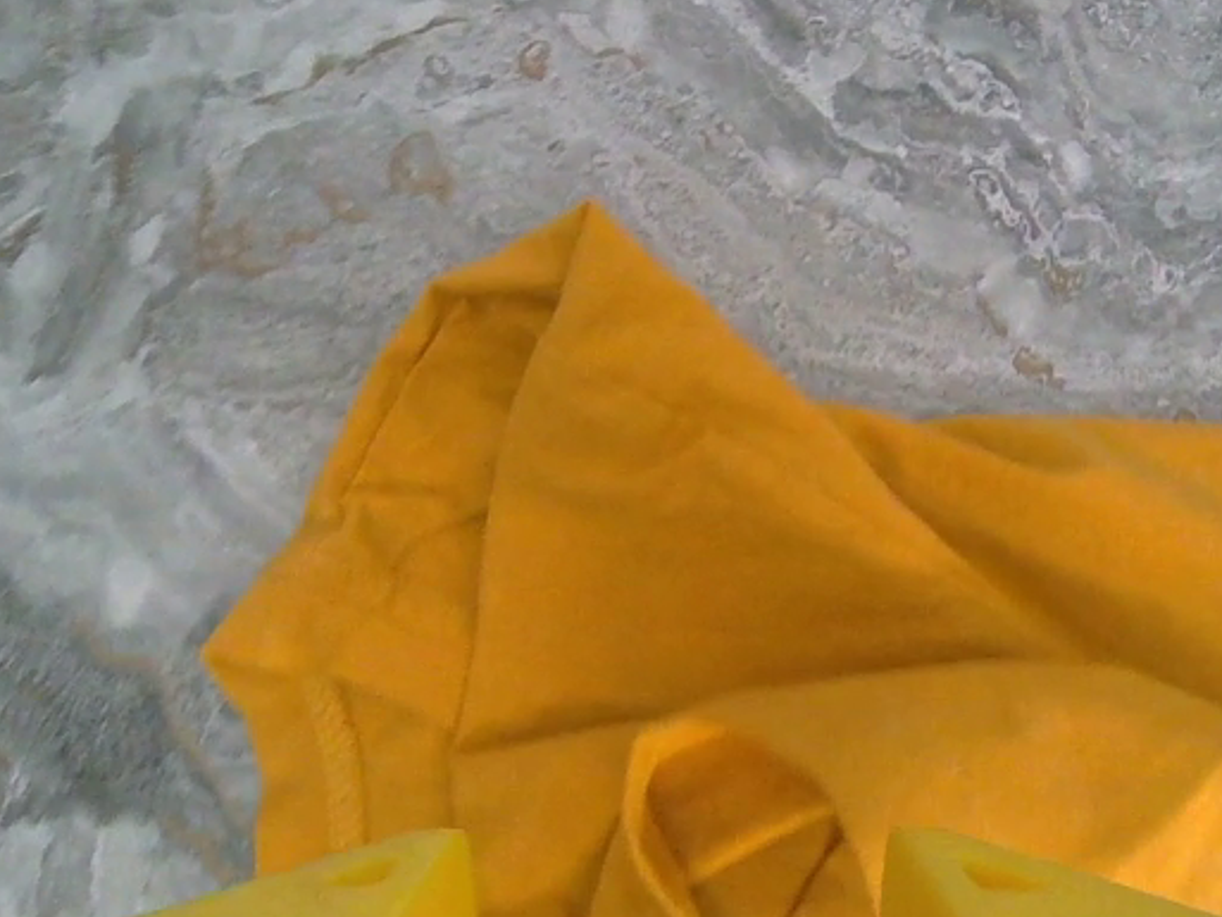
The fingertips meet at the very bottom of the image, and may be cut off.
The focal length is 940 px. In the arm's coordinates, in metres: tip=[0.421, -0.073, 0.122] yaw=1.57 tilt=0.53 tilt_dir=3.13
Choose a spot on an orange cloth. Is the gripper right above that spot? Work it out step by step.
Orange cloth: pixel (634, 613)
Where the gripper would land: (675, 760)
Gap right in the image ≈ -0.008 m
Gap up in the image ≈ 0.026 m
Image right, in the arm's axes = (cos(yaw), sin(yaw)) = (cos(1.57), sin(1.57)) = (0.001, 1.000)
Image up, in the arm's axes = (-sin(yaw), cos(yaw)) = (-1.000, 0.001)
Move = gap right × image right + gap up × image up = -0.008 × (0.001, 1.000) + 0.026 × (-1.000, 0.001) = (-0.026, -0.008) m
New position = tip + move = (0.421, -0.073) + (-0.026, -0.008) = (0.395, -0.081) m
Distance to move = √((-0.026)² + (-0.008)²) = 0.027 m
Lined up (within 0.02 m)? 0.027 ≥ 0.02, so no
